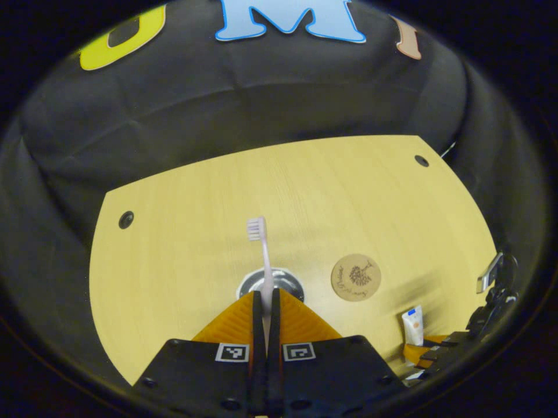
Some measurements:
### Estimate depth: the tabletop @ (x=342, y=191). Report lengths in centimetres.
42.9cm

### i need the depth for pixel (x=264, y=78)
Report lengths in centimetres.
38.6cm

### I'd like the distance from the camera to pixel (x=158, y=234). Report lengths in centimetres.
37.7cm

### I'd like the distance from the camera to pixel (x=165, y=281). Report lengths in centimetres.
31.5cm

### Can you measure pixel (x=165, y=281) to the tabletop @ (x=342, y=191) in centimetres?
46.5cm

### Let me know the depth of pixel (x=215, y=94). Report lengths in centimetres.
38.6cm

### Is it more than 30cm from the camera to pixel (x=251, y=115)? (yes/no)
yes

